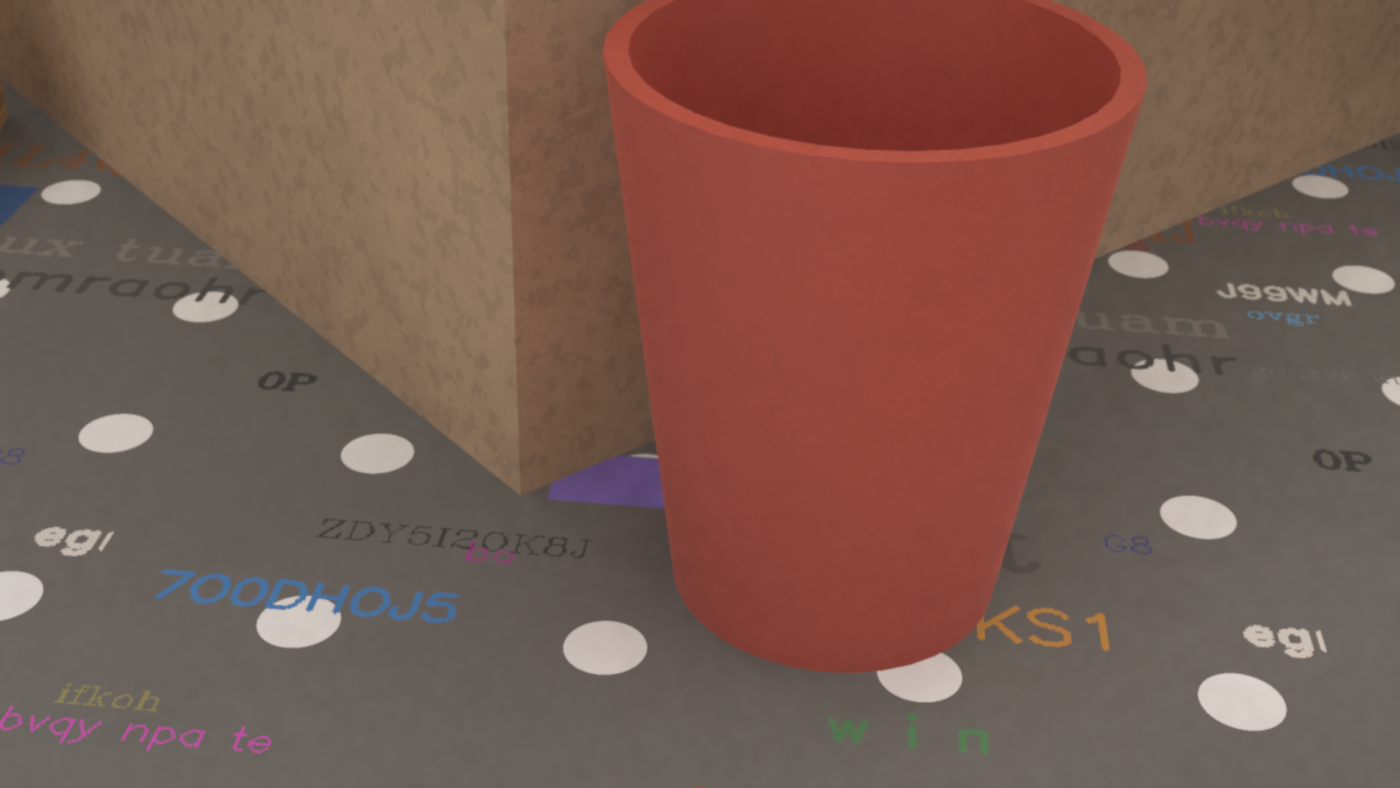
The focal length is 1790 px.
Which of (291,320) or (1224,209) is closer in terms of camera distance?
(291,320)

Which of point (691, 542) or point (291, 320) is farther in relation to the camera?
point (291, 320)

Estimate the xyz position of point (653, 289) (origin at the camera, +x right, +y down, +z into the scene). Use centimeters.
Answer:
(-0.6, -1.3, 22.0)

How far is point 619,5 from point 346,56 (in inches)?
2.00

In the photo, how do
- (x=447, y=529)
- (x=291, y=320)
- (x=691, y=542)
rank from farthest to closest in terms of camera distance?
(x=291, y=320) > (x=447, y=529) > (x=691, y=542)

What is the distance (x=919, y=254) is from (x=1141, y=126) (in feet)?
0.512

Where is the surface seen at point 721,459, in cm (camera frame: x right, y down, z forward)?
(0.3, 0.8, 22.4)

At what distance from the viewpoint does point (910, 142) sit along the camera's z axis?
0.252 meters

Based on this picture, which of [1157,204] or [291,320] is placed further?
[1157,204]

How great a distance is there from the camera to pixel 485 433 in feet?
0.905

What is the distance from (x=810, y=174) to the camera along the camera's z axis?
0.193 metres

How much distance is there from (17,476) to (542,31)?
0.109 metres

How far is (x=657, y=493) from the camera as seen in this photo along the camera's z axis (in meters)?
0.275

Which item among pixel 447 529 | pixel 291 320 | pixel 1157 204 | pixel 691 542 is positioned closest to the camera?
pixel 691 542

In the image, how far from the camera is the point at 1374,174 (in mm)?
384

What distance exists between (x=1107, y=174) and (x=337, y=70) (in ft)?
0.416

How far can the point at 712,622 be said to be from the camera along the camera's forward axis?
9.64 inches

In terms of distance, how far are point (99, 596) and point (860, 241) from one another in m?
0.123

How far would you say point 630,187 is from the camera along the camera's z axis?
0.216 metres

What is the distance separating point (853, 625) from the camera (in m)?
0.234

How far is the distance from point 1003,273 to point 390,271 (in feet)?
0.382

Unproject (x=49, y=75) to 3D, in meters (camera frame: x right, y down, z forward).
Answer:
(-0.140, -0.068, 0.384)

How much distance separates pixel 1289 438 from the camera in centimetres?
29.3
